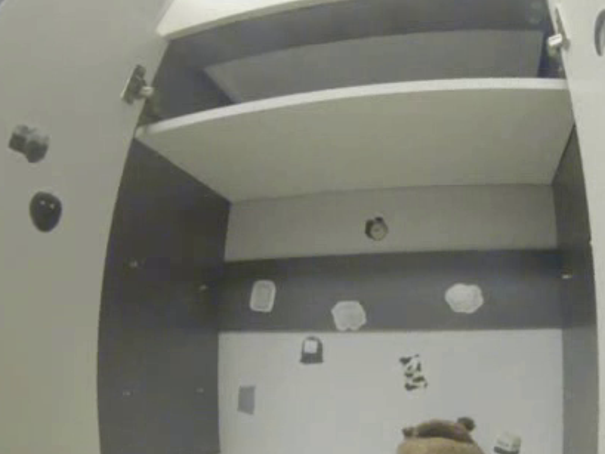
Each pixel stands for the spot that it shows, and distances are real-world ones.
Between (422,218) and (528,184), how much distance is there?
0.16 metres

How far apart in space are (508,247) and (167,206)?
1.475 ft

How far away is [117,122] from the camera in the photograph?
1.631ft

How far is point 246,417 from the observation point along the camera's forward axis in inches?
24.62

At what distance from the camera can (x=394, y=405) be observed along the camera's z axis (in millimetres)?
554

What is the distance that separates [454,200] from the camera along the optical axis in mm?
633

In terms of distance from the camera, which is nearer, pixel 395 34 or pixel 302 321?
pixel 395 34

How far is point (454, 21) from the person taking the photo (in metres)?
0.52

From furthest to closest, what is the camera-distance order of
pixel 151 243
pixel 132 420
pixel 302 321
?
pixel 302 321 → pixel 151 243 → pixel 132 420

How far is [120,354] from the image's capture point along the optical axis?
0.48 m

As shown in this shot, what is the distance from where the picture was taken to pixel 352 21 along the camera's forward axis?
0.55 m

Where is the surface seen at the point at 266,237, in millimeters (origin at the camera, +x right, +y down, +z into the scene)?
(-54, 16, 719)

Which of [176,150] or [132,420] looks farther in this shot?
[176,150]

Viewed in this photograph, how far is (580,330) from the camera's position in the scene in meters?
0.40

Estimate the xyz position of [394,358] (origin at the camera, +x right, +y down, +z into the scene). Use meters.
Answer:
(0.116, 0.192, 0.578)

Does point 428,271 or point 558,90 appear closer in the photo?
point 558,90

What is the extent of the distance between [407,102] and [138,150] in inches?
12.36

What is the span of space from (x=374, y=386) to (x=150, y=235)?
360 mm

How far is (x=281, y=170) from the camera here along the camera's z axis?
64.5 centimetres

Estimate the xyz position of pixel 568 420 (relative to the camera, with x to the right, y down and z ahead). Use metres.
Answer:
(0.301, 0.247, 0.433)

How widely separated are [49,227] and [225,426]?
423mm

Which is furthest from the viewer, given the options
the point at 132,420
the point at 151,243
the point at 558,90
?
the point at 151,243

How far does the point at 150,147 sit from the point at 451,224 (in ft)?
1.36
